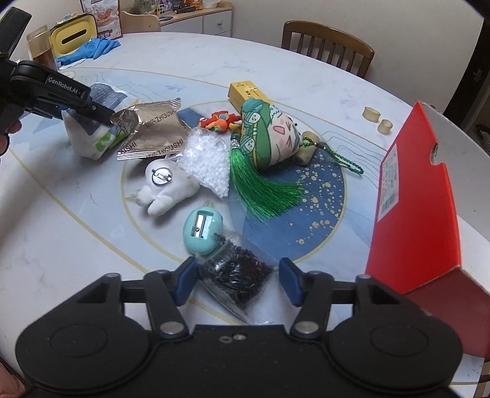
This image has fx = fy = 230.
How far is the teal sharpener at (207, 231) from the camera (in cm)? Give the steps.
Real span ≈ 3.1 cm
Edges: (183, 231), (222, 231)
Span in the image = 222 - 183 = 39 px
Distance = focal length × real span / span in the image = 230 × 3.1 / 39 = 18.3 cm
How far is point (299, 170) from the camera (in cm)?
24.2
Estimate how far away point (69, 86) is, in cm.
13.8
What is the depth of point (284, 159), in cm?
22.4
